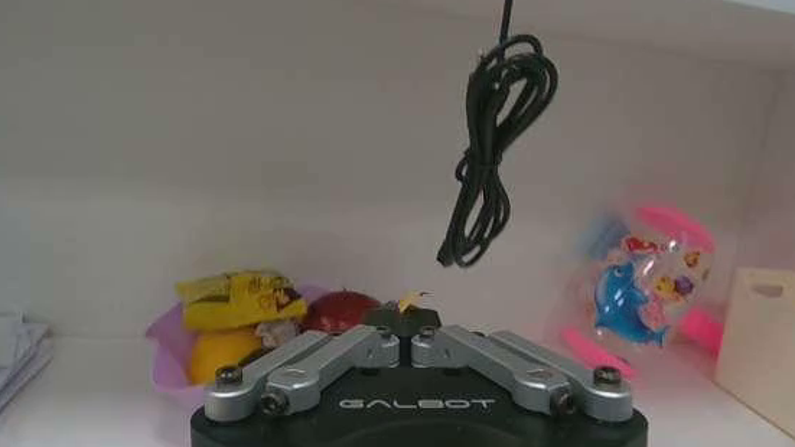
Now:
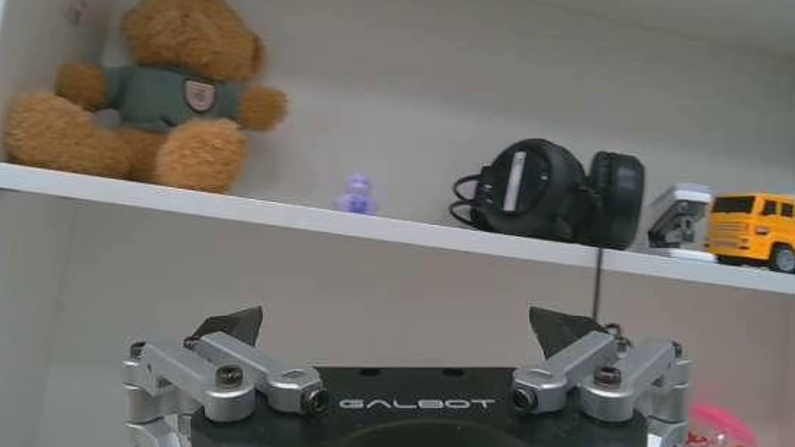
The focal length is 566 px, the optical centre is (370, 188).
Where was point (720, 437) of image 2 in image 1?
[672, 244]
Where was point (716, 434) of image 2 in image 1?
[667, 240]
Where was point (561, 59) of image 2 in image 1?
out of view
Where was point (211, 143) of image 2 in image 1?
out of view
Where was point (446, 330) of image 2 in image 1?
[326, 112]
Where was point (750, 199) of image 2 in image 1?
out of view
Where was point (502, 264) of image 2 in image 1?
[406, 21]
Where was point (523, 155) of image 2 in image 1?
out of view
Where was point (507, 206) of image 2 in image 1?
out of view
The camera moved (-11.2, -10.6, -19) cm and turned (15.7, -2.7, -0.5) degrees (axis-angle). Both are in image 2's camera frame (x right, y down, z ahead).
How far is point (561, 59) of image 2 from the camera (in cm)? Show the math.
Match in image 1: out of view, so can't triangulate
Depth ~ 75.9 cm
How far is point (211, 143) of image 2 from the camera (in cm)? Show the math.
Match in image 1: out of view, so can't triangulate
Depth ~ 47.4 cm
